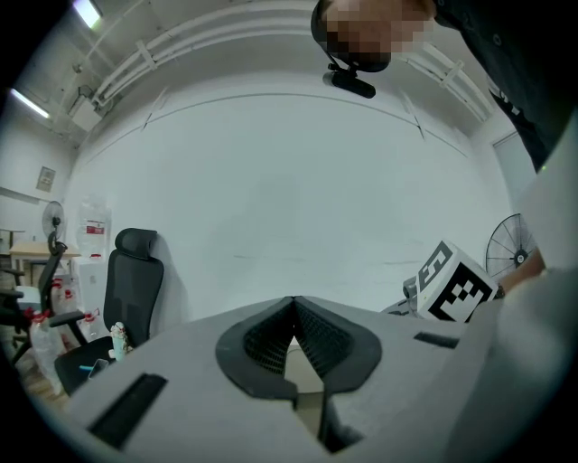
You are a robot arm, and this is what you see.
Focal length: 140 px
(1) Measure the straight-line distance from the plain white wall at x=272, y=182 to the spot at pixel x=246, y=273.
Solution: 18.8 in
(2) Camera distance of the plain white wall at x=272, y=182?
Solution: 26.7 in
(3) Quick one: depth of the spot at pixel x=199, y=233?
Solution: 25.7 in
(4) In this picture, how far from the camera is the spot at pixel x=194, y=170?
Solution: 27.6 in
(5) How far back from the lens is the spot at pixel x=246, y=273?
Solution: 24.6 in
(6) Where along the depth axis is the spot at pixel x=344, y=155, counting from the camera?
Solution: 27.5 in
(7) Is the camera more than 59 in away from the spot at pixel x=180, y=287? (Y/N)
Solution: N
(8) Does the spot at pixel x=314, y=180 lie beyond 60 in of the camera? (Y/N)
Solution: N
